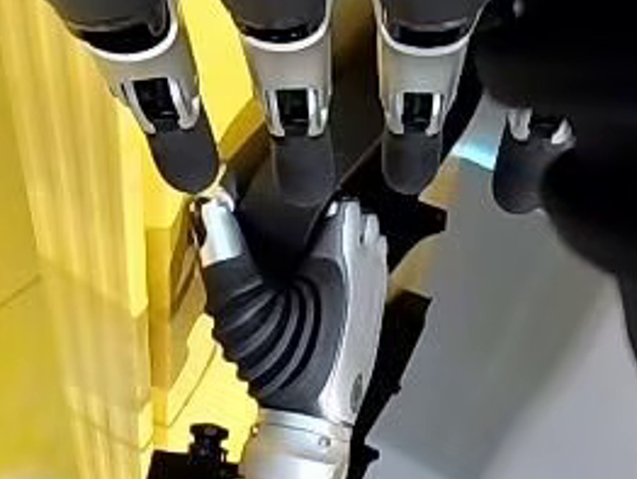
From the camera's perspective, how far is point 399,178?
0.19m

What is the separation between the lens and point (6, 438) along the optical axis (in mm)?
1065

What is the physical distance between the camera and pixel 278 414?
0.27 m

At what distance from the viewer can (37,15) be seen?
0.25 meters

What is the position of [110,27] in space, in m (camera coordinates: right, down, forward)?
(-0.033, -0.033, 0.129)

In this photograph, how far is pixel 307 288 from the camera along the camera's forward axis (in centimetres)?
27.6

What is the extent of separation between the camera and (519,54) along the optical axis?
0.215ft

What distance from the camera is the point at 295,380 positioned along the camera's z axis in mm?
268

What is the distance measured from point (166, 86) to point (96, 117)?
12.3 centimetres

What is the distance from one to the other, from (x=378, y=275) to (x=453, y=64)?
15.4cm

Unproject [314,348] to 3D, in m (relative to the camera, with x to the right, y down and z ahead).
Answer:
(-0.001, 0.040, 0.271)

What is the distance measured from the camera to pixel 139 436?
36.5cm

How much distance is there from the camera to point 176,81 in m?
0.15

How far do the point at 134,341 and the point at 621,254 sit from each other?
0.28 m

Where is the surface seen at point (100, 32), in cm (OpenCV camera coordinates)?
(-3.5, -3.2, 13.0)

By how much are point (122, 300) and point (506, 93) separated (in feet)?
0.85
